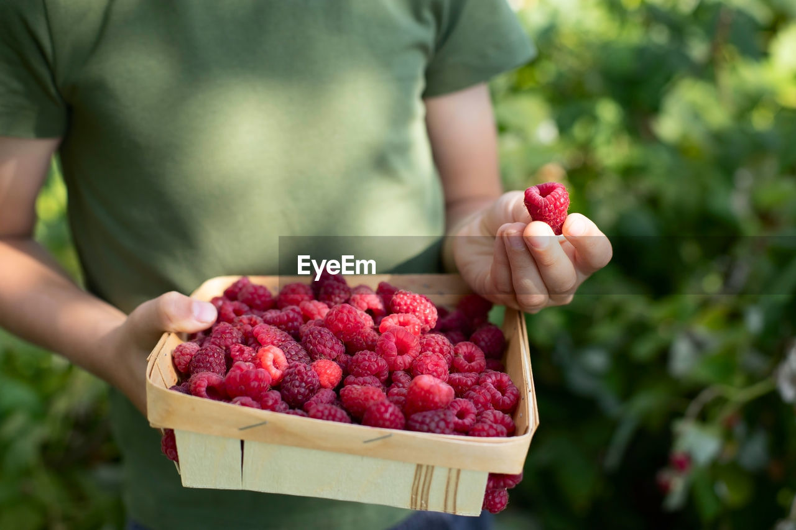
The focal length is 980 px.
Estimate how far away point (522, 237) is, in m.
0.455
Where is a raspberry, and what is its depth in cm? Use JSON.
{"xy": [548, 204], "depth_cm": 45.5}
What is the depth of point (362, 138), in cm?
58.5
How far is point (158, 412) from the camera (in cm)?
43.3
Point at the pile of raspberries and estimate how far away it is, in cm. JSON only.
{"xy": [356, 360], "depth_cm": 49.6}
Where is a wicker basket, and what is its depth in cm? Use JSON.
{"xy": [334, 443], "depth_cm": 42.5}
